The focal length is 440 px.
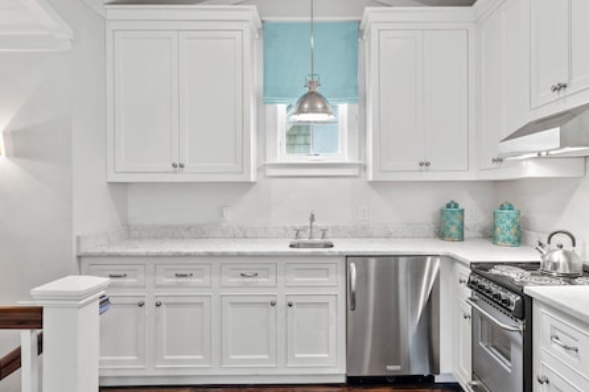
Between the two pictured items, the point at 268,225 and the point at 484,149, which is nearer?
the point at 484,149

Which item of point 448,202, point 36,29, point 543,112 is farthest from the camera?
point 448,202

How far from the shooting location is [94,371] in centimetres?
147

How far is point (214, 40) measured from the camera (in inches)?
129

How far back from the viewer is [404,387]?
2.92 metres

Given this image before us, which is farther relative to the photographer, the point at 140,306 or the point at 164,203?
the point at 164,203

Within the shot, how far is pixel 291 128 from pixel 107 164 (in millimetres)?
1442

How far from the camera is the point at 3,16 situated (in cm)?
277

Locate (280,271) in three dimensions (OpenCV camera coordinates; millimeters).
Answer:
(-90, 512, 2977)

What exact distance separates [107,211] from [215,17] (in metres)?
1.64

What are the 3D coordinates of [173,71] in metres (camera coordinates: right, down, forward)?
(-0.89, -0.92, 3.27)

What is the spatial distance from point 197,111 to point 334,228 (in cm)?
142

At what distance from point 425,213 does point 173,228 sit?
2081mm

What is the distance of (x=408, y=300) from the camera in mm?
2899

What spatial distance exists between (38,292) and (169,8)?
2.50 m

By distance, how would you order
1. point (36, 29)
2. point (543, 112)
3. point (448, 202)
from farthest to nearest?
point (448, 202)
point (36, 29)
point (543, 112)

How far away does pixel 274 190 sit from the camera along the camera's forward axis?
364 centimetres

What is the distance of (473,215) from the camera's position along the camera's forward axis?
351 centimetres

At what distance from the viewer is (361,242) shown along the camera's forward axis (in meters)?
3.36

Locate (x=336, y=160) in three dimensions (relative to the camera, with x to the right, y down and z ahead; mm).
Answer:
(354, -301, 3650)

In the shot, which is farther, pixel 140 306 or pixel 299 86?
pixel 299 86

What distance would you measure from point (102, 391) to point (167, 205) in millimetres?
1417

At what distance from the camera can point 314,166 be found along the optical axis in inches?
142
